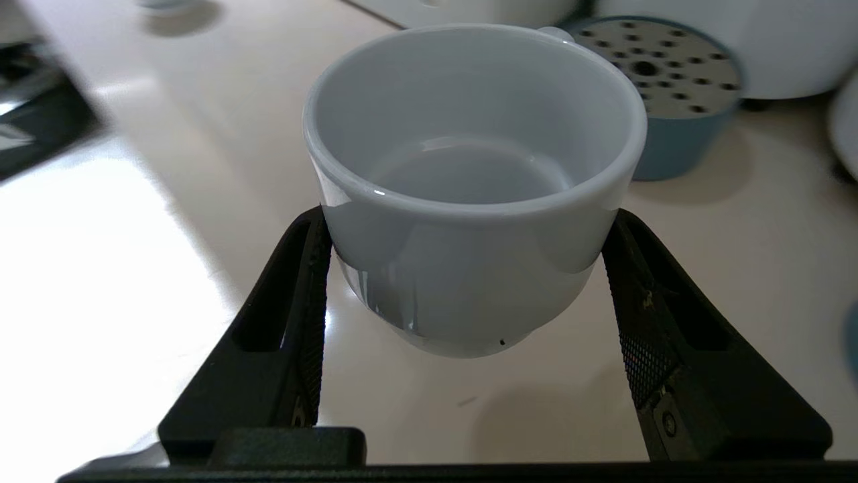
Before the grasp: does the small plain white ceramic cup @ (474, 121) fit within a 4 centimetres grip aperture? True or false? false
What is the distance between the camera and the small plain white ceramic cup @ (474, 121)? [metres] 0.135
